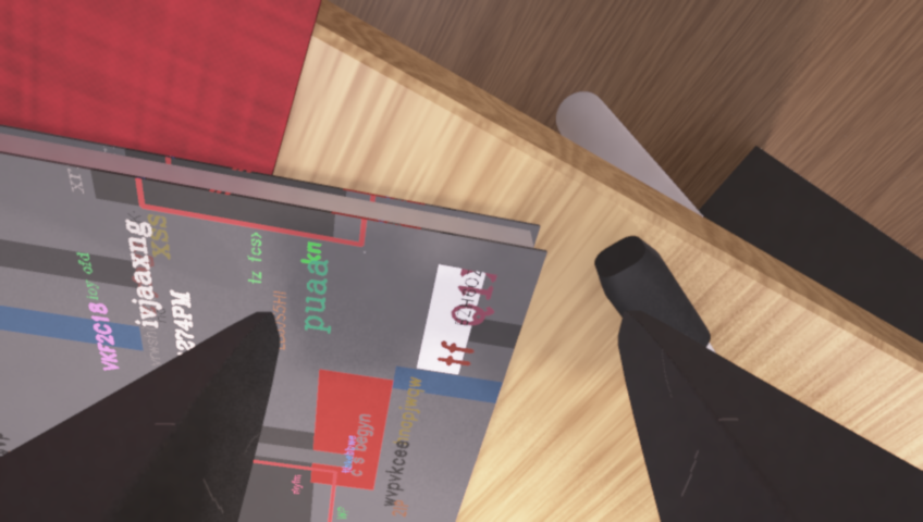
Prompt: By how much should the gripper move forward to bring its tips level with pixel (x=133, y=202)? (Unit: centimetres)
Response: 1 cm

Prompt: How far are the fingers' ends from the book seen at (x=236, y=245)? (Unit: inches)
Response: 2 in

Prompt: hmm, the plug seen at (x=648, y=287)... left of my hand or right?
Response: right

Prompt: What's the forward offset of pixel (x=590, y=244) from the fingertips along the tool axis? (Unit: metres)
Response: 0.02 m

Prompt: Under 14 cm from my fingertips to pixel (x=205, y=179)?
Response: yes

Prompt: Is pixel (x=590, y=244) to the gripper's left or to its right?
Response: right

